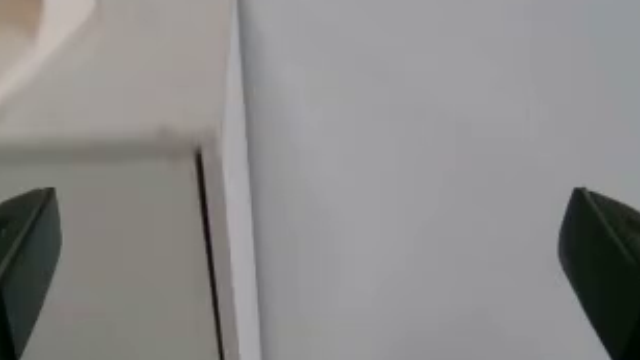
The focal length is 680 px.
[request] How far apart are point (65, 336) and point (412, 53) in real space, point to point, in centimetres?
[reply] 38.3 centimetres
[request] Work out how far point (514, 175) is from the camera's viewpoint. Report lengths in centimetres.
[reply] 69.8 centimetres
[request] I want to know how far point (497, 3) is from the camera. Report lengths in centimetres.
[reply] 60.5 centimetres
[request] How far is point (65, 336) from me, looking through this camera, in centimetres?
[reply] 41.8 centimetres
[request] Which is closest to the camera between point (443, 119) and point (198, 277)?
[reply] Point (198, 277)
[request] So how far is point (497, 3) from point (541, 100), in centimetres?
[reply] 10.7 centimetres
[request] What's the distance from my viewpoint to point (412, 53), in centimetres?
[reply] 62.5 centimetres
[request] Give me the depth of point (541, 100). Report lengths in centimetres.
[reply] 65.7 centimetres
